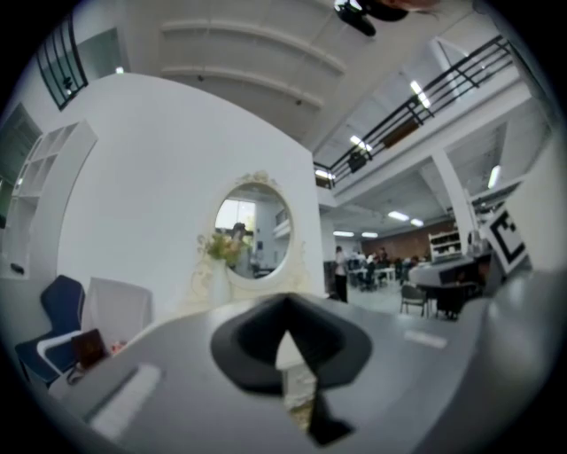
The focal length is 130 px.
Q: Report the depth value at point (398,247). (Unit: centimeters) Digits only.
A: 522.4
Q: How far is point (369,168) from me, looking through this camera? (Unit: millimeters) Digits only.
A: 2235
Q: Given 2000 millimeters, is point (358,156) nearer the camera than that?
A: no
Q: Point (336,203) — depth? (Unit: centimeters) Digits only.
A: 322.7
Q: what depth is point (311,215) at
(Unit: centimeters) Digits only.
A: 92.5
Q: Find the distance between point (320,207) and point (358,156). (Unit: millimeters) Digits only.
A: 1632
